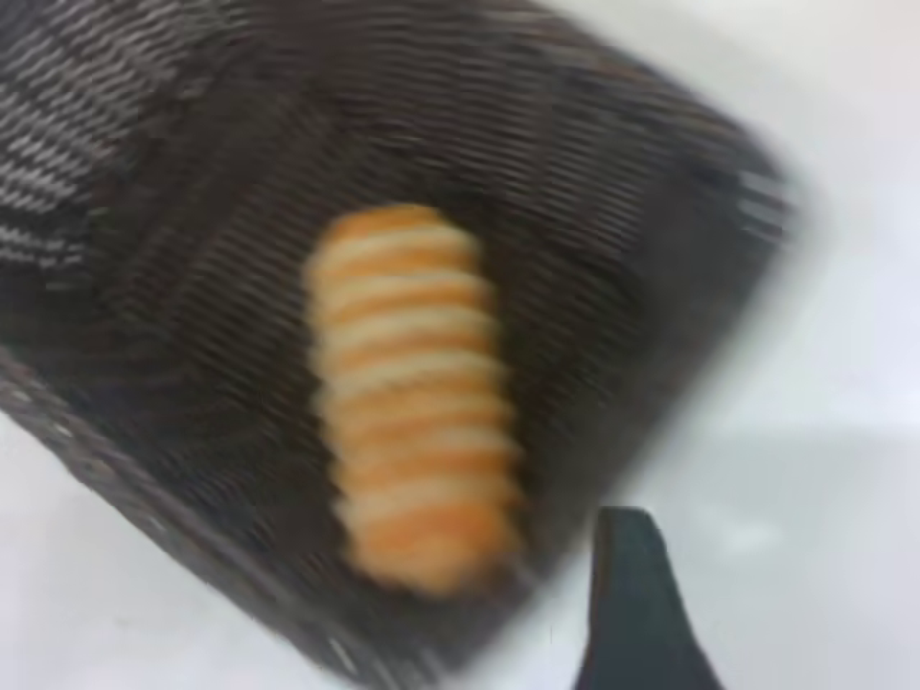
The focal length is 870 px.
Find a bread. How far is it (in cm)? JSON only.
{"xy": [410, 476], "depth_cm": 28.2}
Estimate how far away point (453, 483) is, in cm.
27.9
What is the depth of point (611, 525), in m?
0.117
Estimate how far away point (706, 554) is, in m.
0.335
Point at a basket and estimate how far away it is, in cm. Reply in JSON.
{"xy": [174, 173], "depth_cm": 39.8}
